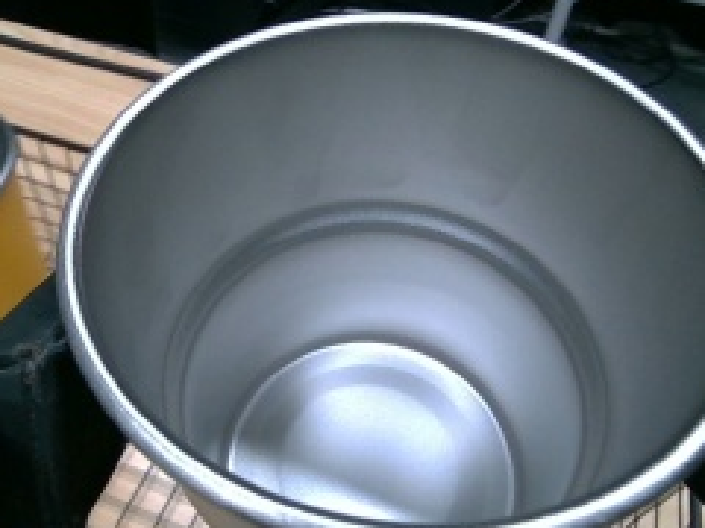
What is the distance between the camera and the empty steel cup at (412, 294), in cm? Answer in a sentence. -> The depth is 11.8 centimeters.
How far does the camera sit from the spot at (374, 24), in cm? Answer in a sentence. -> It's 8.7 centimeters away.
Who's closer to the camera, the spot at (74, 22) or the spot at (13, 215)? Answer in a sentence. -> The spot at (13, 215) is nearer.
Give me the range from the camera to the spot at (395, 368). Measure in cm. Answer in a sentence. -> Its depth is about 12.4 centimeters.
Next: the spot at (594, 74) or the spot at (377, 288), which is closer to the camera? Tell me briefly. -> The spot at (594, 74), I think.
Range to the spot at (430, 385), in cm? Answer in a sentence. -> It's 12.2 centimeters away.
